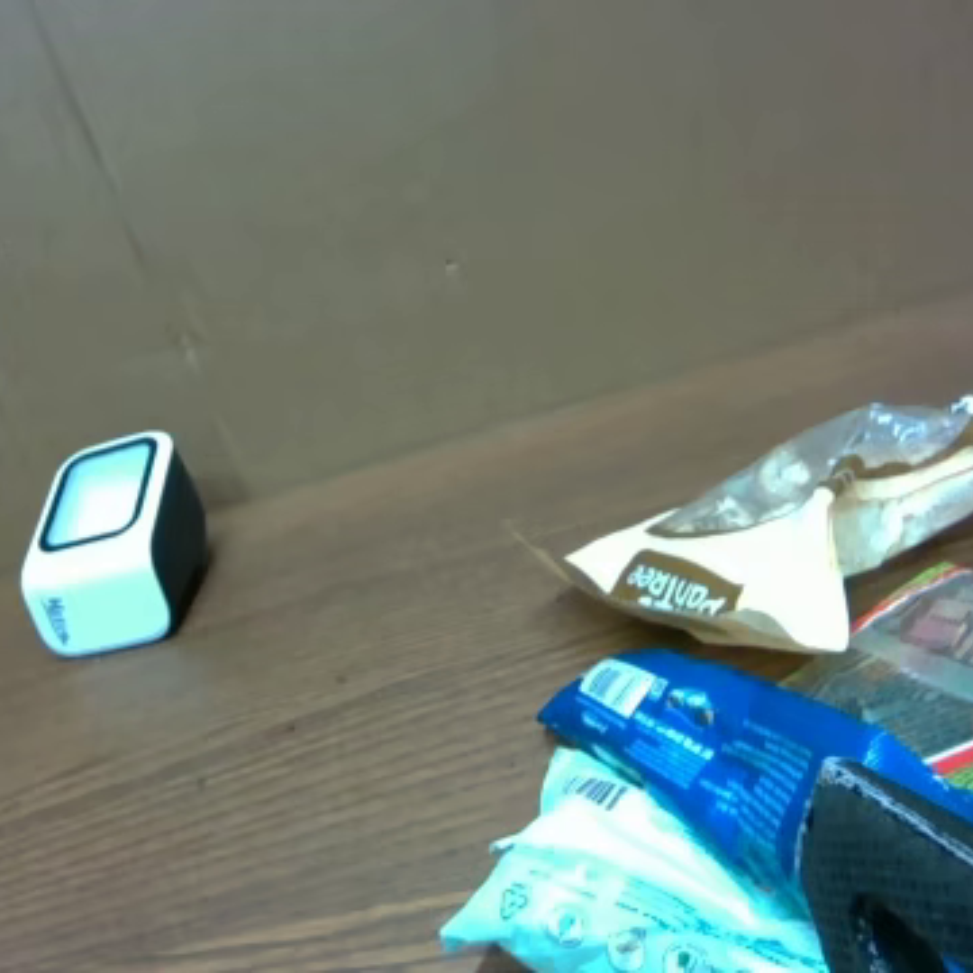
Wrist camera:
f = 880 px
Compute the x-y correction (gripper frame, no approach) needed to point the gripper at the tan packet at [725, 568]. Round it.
The gripper should go 13 centimetres right and 10 centimetres down.
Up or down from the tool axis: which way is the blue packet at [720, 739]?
Move the gripper down.
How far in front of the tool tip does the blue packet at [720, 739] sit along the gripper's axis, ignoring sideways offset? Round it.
13 centimetres.
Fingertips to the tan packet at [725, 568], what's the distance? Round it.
Estimated at 28 centimetres.
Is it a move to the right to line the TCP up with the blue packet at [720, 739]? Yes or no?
Yes.
